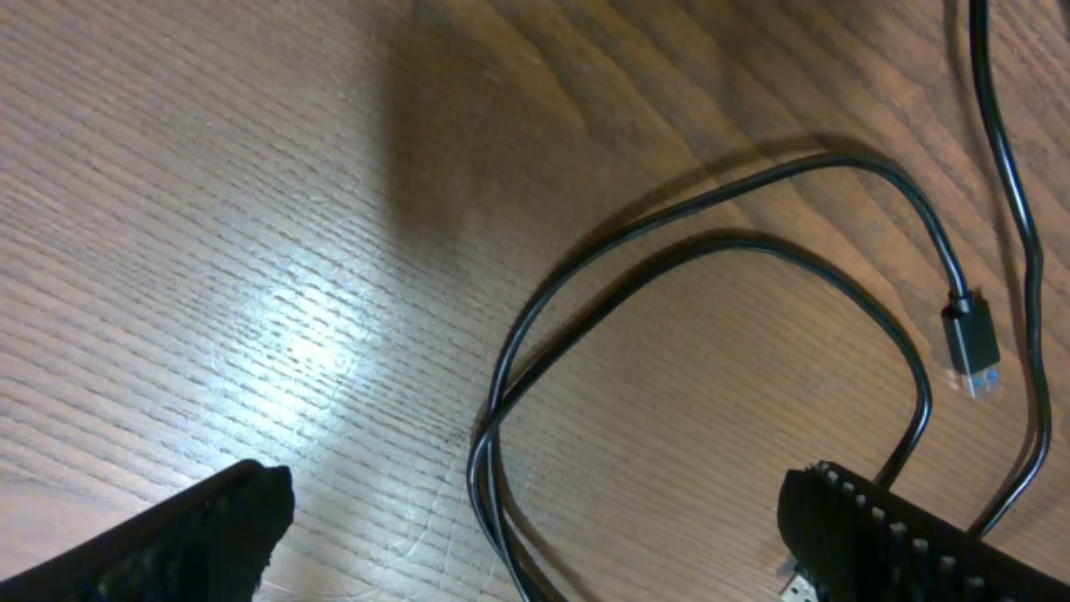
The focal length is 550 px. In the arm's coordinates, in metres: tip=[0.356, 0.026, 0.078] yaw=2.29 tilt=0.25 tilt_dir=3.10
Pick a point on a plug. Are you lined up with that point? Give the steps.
Plug: at (967, 316)
Spot straight below the gripper: (489, 330)
Gap right in the picture ≈ 0.176 m
Gap up in the picture ≈ 0.000 m
Picture right, in the arm's axes = (cos(yaw), sin(yaw)) = (cos(2.29), sin(2.29)) = (-0.659, 0.752)
Picture up, in the arm's axes = (-sin(yaw), cos(yaw)) = (-0.752, -0.659)
Move = gap right · picture right + gap up · picture up = 0.176 · (-0.659, 0.752) + 0.000 · (-0.752, -0.659) = (-0.116, 0.132) m
Target = tip + move = (0.356, 0.026) + (-0.116, 0.132) = (0.240, 0.158) m
Length of the move = √((-0.116)² + 0.132²) = 0.176 m
Lined up (within 0.02 m)? 0.176 ≥ 0.02, so no
